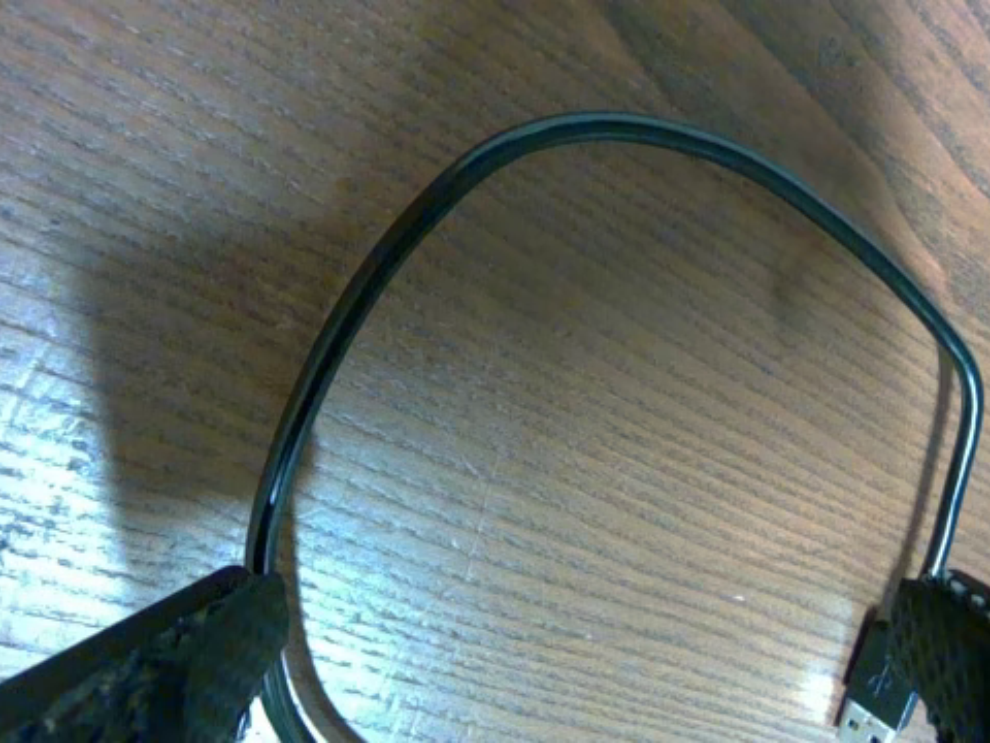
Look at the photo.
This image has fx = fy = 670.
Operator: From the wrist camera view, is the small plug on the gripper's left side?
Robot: No
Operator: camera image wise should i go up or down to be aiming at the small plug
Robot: Needs to go down.
